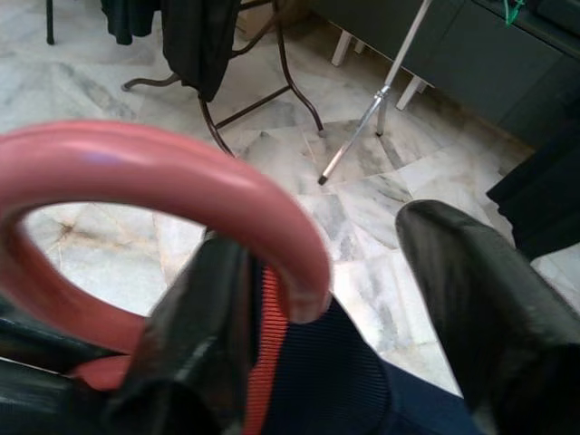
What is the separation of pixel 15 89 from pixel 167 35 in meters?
0.77

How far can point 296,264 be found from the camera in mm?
61

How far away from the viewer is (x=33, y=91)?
1.16 metres

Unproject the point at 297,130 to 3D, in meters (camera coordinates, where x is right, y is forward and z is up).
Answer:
(0.018, 1.351, 0.306)

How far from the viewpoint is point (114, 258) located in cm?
91.5

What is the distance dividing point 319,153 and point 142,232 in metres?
0.65

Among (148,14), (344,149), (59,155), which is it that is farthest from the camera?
(344,149)

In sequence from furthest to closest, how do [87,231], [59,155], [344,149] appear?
[344,149] > [87,231] > [59,155]

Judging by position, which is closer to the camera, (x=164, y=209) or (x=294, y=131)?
(x=164, y=209)

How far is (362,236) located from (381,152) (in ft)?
1.42

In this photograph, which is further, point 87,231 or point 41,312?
point 87,231

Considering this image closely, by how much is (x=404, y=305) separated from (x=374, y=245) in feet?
0.66

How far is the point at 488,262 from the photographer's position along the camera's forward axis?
6.6cm

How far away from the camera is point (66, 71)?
1.24 m

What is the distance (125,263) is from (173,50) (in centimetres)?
52.6

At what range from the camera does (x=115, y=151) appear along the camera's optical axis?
0.05m

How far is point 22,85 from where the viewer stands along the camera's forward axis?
3.805 feet

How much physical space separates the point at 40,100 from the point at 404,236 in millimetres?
1380

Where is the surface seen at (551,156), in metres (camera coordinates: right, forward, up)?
(0.712, 1.006, 0.157)

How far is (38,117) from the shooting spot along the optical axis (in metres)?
1.10

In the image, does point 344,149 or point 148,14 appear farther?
point 344,149

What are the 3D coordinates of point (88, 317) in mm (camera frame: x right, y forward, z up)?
(-43, 77, -22)

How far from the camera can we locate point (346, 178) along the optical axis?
1.28 metres
